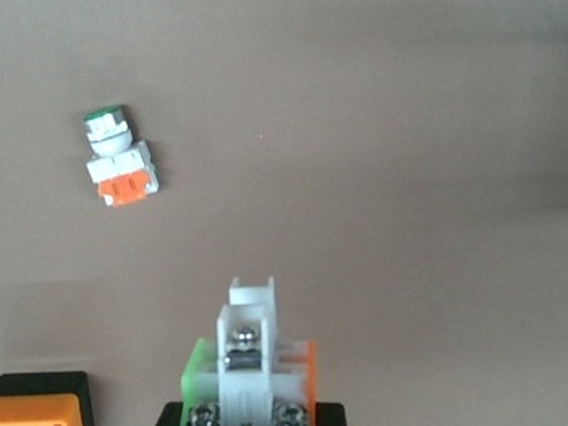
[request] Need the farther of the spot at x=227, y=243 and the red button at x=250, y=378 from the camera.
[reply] the spot at x=227, y=243
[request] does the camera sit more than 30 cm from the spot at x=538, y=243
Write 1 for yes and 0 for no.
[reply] 1
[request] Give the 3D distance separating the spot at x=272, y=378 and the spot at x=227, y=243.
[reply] 33.7 cm
